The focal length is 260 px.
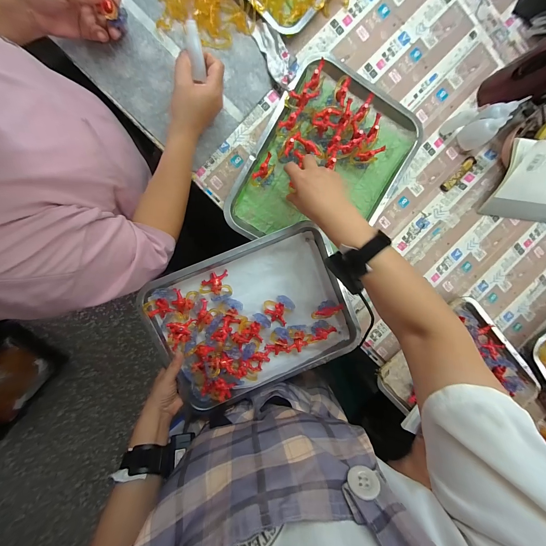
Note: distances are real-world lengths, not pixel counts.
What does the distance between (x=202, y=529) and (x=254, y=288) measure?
0.338m

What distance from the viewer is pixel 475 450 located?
180 mm

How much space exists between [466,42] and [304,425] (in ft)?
2.354

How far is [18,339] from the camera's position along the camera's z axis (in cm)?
109.1

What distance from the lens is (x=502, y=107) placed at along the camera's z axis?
44.7 centimetres

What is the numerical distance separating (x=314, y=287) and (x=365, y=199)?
19.9cm

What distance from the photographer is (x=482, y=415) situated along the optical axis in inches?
7.65

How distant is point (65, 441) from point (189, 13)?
5.475 feet

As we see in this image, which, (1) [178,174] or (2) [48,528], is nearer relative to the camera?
(1) [178,174]

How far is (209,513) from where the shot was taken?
0.205m

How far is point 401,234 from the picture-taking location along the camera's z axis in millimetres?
525

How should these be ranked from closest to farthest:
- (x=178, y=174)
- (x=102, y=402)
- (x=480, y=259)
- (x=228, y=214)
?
1. (x=178, y=174)
2. (x=228, y=214)
3. (x=480, y=259)
4. (x=102, y=402)

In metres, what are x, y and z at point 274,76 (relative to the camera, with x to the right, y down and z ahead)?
(0.003, -0.342, 0.449)

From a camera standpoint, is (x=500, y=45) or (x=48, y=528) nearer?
(x=500, y=45)

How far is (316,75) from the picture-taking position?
16.94 inches

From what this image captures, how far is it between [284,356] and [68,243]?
0.389m

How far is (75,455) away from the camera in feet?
3.997

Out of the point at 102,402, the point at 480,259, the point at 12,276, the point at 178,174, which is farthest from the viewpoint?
the point at 102,402

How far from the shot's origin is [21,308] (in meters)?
0.279

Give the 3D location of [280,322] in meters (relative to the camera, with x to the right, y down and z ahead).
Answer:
(0.015, 0.096, 0.497)

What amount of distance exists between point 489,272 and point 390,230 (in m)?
0.225

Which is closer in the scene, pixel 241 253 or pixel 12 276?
pixel 12 276

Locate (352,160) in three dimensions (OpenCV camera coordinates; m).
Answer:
(0.151, -0.213, 0.488)
